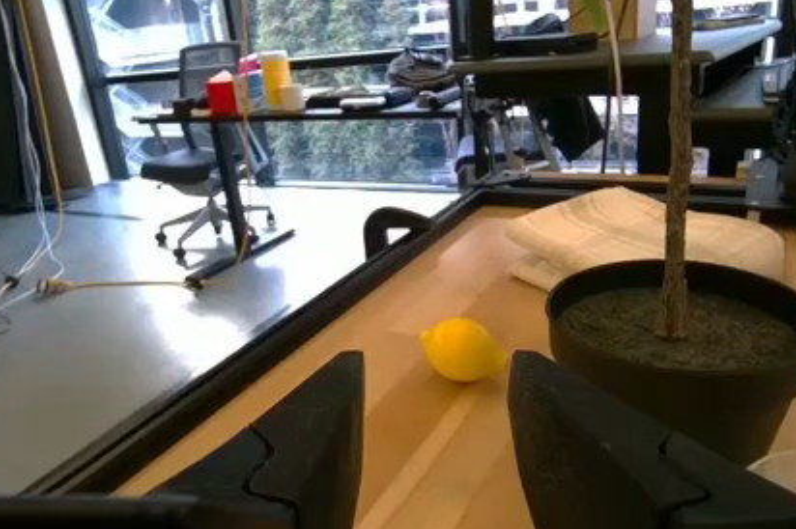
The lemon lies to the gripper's right.
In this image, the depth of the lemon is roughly 42 cm.
